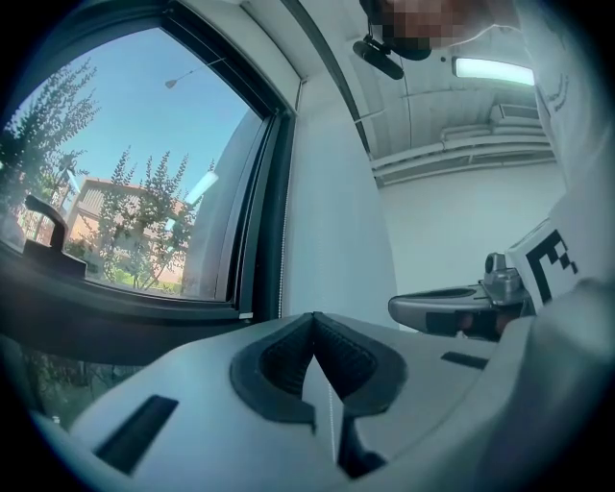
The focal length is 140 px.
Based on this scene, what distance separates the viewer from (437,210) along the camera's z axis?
135.7 cm

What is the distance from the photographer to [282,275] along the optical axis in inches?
12.23

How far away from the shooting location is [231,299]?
259 mm

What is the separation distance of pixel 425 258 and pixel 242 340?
178.4cm

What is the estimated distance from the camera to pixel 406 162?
137.5cm

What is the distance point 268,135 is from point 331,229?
41.1 cm

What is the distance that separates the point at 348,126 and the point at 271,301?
0.51m

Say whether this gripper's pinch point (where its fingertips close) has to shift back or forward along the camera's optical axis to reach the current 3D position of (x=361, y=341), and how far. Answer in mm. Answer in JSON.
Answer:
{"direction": "back", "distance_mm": 47}

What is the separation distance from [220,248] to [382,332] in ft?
1.16

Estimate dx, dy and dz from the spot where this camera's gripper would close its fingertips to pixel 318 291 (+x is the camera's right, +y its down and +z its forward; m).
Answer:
(0.010, 0.037, 0.156)

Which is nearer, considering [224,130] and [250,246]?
[250,246]

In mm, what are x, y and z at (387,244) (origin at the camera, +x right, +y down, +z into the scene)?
(130, 0, 223)

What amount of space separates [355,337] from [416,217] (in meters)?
1.90

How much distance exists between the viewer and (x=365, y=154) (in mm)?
294

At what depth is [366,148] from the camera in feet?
4.79

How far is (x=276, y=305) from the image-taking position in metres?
0.28

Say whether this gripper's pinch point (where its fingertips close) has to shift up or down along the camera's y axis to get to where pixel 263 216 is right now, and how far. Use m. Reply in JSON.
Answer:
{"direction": "up", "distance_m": 0.124}

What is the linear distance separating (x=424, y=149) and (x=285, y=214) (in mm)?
1809

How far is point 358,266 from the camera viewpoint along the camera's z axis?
240 mm

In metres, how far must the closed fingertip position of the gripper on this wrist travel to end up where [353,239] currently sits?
0.18

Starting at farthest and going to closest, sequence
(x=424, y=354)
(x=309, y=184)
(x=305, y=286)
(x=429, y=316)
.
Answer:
(x=309, y=184) > (x=305, y=286) > (x=429, y=316) > (x=424, y=354)

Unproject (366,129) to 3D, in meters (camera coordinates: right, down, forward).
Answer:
(0.586, -1.179, 1.196)

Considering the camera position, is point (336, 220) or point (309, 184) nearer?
point (336, 220)

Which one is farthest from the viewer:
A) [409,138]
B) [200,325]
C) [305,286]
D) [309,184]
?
[409,138]

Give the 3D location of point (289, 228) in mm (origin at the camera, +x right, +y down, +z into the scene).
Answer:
(-48, -40, 353)

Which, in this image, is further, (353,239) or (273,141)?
(273,141)

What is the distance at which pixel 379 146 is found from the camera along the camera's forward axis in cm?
151.0
